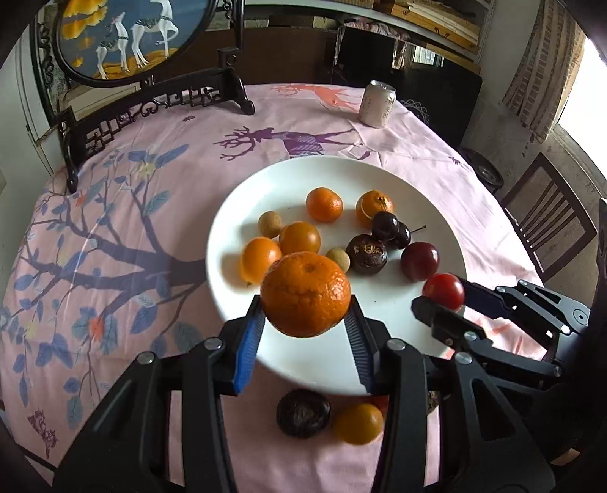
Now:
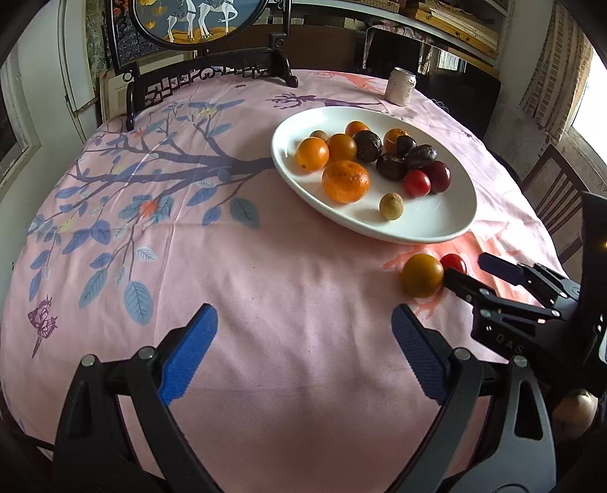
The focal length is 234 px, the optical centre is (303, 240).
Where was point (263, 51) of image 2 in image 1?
[212, 72]
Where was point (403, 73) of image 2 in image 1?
[381, 89]
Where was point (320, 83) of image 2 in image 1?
[281, 104]
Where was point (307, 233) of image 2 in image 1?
[261, 372]
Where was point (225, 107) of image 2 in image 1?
[165, 161]
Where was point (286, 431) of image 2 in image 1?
out of view
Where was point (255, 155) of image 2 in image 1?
[195, 253]
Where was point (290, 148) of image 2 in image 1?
[235, 240]
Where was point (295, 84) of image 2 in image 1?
[251, 111]
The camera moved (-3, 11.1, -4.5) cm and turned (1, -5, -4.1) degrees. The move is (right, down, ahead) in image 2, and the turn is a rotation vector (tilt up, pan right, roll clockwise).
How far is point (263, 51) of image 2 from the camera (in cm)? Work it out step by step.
In image 1: (212, 72)
Lens distortion: too large to triangulate
Depth by eye ≈ 40.3 cm
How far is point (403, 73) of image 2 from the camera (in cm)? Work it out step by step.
In image 1: (381, 89)
Lens distortion: too large to triangulate
Depth by eye ≈ 39.3 cm
